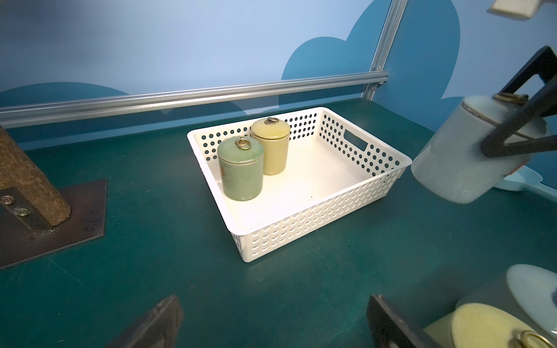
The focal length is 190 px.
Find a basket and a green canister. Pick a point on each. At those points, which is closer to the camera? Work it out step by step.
Basket: pixel (343, 170), depth ≈ 42.1 cm
Green canister: pixel (240, 151), depth ≈ 30.8 cm
Depths: 30.8 < 42.1
Closer: green canister
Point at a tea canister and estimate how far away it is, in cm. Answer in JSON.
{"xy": [269, 129], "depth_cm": 35.8}
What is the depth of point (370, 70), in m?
0.744
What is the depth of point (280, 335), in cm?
21.7
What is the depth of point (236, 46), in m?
0.511
